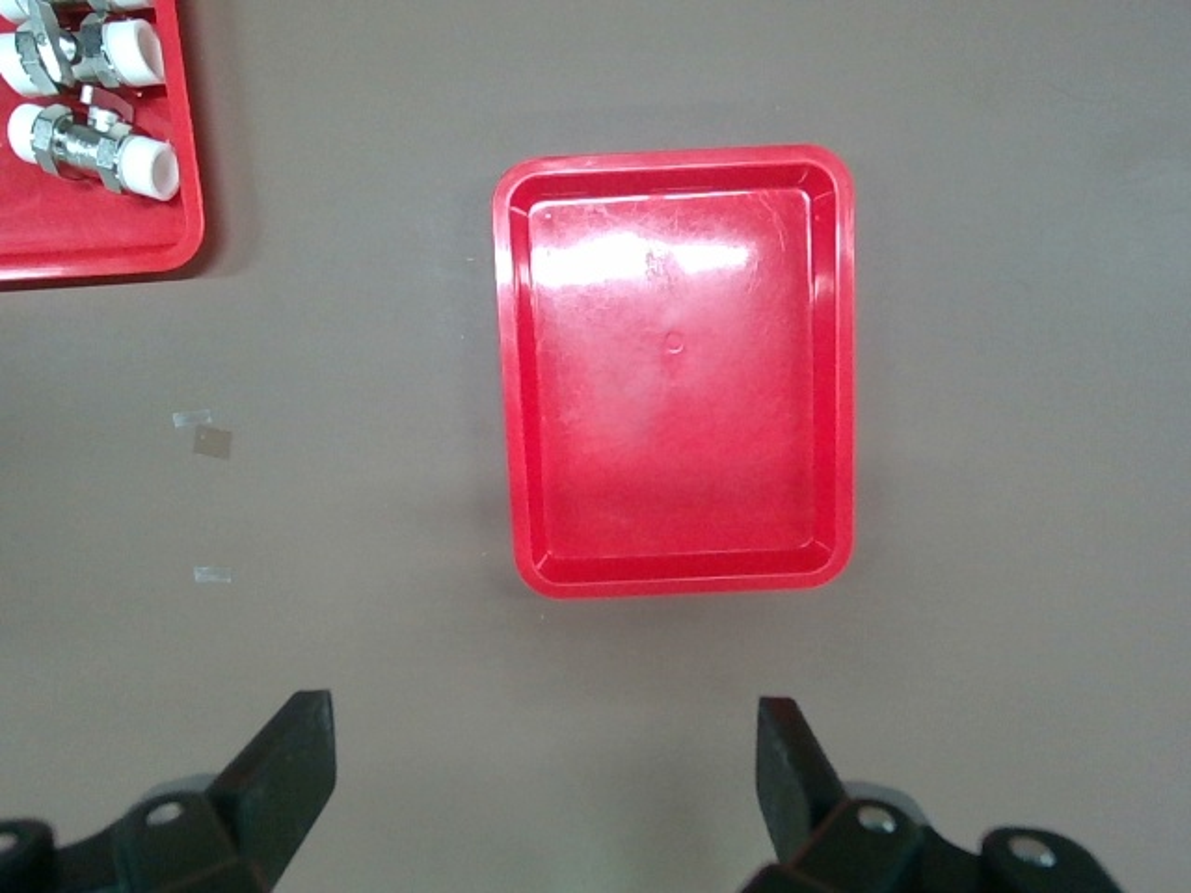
Is the tray at (676,283)'s width under 4.2 inches?
=> no
